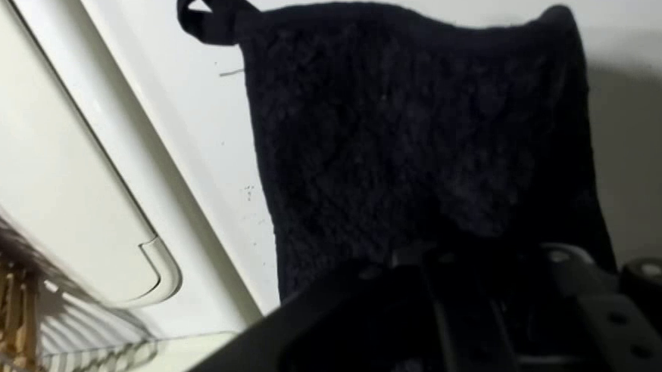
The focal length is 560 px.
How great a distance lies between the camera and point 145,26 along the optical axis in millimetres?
365

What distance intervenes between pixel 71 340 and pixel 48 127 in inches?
9.86

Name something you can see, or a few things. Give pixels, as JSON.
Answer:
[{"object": "cloth", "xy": [401, 119]}]

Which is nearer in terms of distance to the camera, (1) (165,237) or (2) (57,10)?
(2) (57,10)

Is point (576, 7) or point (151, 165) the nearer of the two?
point (576, 7)

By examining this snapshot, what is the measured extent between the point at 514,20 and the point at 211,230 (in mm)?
285

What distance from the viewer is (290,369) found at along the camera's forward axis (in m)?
0.096

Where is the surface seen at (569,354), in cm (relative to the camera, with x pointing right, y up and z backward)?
(4.5, -3.2, -10.2)

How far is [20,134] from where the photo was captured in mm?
423

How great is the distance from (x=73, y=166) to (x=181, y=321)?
0.178 meters

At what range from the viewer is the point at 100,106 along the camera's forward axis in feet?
1.317

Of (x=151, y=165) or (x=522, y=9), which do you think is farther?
(x=151, y=165)

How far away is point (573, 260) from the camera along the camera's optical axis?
0.124 meters

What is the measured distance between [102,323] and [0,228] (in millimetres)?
125

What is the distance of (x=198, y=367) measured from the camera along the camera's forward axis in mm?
96

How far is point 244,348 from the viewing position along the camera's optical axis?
99mm

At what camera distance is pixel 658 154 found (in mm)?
355

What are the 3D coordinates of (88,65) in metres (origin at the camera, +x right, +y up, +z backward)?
(-0.162, 0.082, -0.385)
